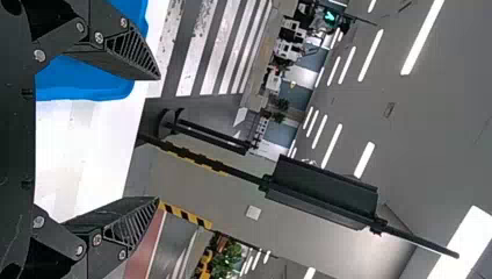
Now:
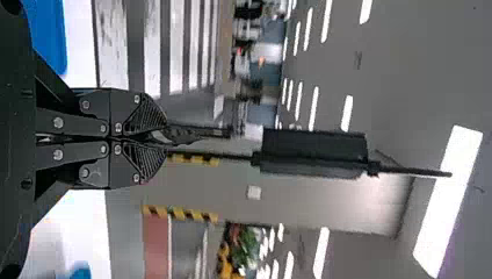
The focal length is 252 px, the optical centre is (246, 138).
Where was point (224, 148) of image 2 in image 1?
[236, 162]
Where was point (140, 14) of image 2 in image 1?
[194, 18]
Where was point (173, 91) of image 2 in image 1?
[203, 92]
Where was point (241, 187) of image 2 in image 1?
[242, 205]
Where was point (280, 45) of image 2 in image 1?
[316, 72]
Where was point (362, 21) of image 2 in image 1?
[404, 73]
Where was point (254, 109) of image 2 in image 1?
[274, 127]
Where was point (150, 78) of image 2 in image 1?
[186, 76]
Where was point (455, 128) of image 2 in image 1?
[473, 209]
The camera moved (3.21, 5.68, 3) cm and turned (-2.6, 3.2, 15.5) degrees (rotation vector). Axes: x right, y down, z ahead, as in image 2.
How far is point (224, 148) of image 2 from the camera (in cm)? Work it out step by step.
Same point in image 1: (236, 162)
Lens distortion: small
Without the rotation = (236, 162) rotated by (2.6, -3.2, -15.5) degrees = (227, 154)
Disparity in y = 154 − 148 = 6 px, too small to triangulate
Depth by eye ≈ 263.4 cm
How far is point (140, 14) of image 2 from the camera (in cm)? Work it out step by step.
Same point in image 1: (194, 18)
Lens distortion: small
Without the rotation = (194, 18) rotated by (2.6, -3.2, -15.5) degrees = (145, 23)
Disparity in y = 23 − 14 = 9 px, too small to triangulate
Depth by eye ≈ 220.3 cm
